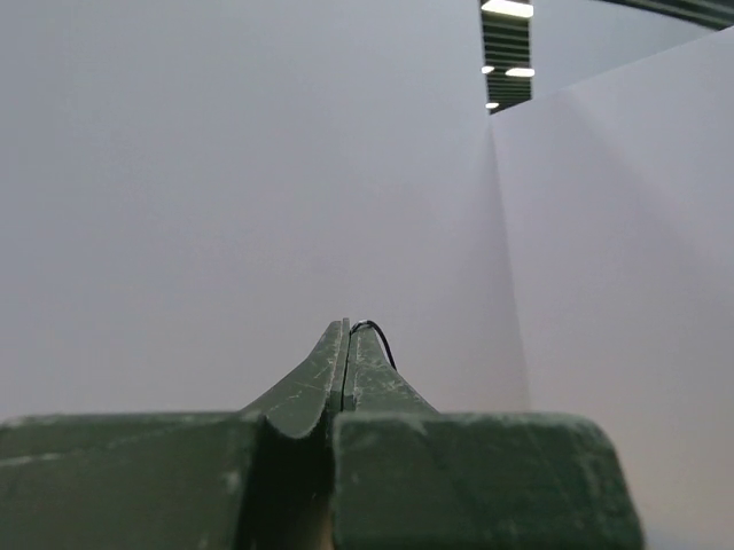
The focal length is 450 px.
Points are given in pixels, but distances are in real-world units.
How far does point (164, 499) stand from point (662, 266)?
2.985 feet

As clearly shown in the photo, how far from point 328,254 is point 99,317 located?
0.347 metres

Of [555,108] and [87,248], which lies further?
[555,108]

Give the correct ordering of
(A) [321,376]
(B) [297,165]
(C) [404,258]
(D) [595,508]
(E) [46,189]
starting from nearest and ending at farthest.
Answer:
(D) [595,508] < (A) [321,376] < (E) [46,189] < (B) [297,165] < (C) [404,258]

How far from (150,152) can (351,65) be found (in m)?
0.368

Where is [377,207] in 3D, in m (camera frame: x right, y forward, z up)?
(0.014, 0.810, 0.132)

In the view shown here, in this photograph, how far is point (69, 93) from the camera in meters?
0.537

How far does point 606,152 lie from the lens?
32.10 inches

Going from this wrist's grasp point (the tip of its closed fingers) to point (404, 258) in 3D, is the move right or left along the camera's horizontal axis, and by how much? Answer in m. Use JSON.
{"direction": "right", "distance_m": 0.070}

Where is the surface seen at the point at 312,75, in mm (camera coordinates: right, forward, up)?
(-93, 723, 334)

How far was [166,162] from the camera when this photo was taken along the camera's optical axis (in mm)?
605

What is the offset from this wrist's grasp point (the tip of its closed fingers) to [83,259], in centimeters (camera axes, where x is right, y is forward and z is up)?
(-35.9, 41.5, 4.4)

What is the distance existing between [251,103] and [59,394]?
0.476 meters

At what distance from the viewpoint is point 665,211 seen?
75.1cm

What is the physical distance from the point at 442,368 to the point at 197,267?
0.529 m

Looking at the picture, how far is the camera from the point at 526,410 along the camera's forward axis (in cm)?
109.8

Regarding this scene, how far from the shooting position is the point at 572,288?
3.039ft

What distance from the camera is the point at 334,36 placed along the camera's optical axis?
0.741 metres

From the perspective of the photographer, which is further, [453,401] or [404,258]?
[453,401]

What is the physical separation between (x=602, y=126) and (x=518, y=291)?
15.42 inches

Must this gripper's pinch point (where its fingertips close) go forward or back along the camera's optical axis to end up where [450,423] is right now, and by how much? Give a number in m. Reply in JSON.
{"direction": "back", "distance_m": 0.116}

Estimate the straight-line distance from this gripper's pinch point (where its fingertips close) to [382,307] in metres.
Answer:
0.684

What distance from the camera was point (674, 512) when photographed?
0.848m

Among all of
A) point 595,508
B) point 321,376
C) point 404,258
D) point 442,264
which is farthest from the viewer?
point 442,264

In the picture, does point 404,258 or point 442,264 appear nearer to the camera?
point 404,258

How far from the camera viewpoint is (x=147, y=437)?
3.3 cm

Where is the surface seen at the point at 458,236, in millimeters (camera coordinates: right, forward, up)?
(181, 923, 92)
